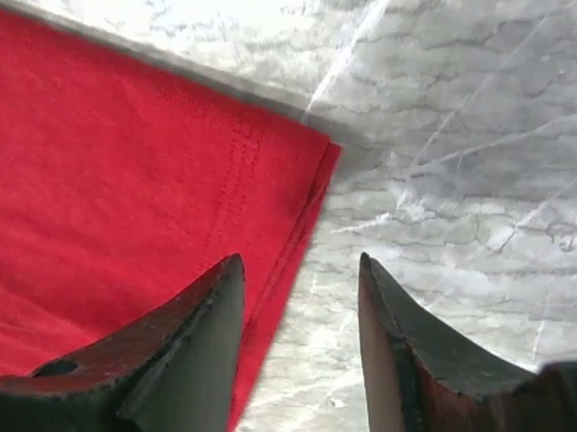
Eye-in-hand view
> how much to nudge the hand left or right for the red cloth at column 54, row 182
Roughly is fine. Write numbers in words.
left by three inches
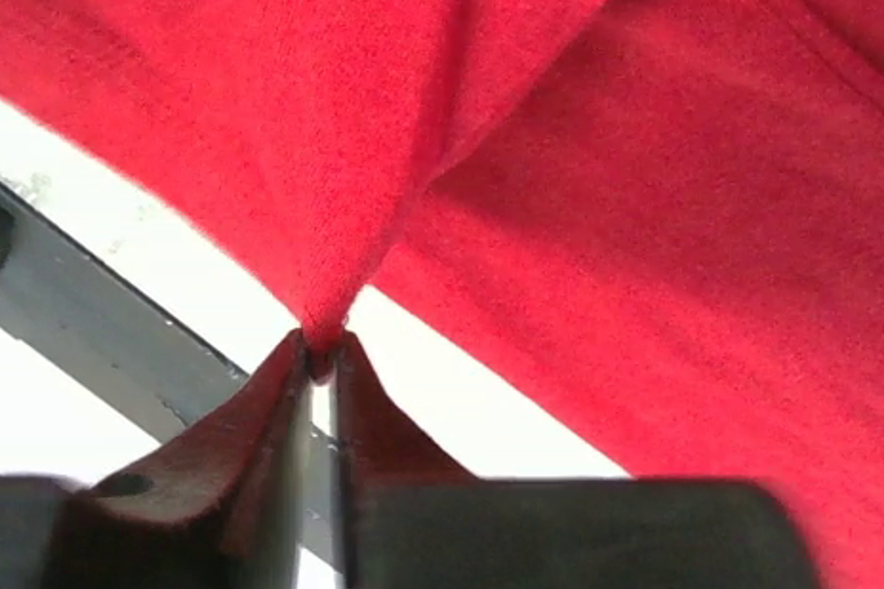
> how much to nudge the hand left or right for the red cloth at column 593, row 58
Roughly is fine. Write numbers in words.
right by two inches
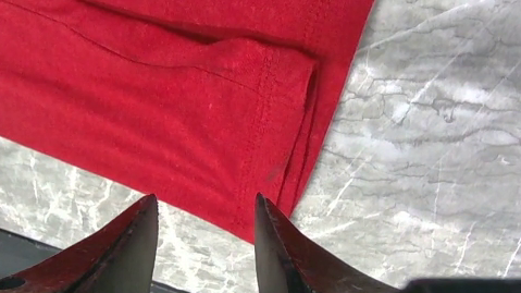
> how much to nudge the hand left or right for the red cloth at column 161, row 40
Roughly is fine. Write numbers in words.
left by one inch
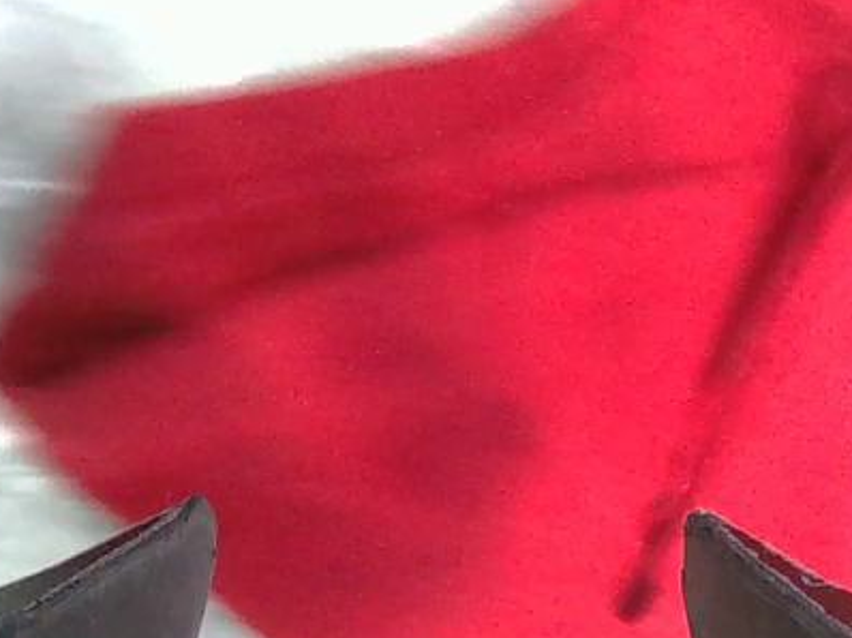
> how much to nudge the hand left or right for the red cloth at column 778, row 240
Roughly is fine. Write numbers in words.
right by three inches
